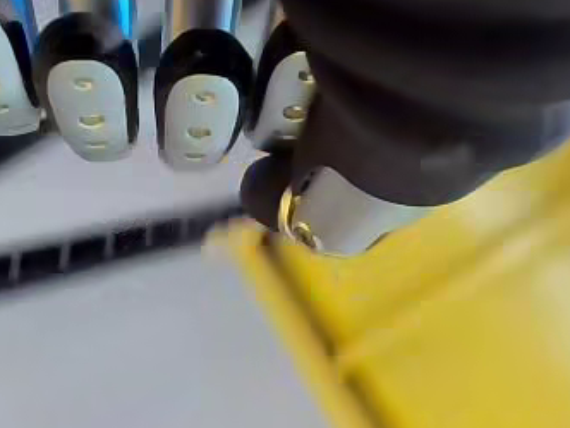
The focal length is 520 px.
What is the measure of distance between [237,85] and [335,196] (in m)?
0.029

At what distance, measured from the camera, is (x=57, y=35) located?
0.294ft

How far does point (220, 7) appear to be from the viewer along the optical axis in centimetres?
10.8

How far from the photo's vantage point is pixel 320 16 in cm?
6.2

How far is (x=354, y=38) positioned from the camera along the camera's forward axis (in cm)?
6.1

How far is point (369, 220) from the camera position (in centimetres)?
9.2

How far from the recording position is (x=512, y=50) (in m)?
0.056

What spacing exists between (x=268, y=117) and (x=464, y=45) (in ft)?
0.161

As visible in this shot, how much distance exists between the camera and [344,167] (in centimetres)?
8.4

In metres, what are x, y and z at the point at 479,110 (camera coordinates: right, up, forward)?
(0.022, 0.012, 0.064)

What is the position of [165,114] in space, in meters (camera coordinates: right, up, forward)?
(-0.025, 0.021, 0.103)

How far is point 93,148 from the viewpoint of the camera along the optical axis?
4.47 inches

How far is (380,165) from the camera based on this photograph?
77mm

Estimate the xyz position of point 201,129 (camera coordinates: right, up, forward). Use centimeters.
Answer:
(-1.8, 1.8, 10.7)
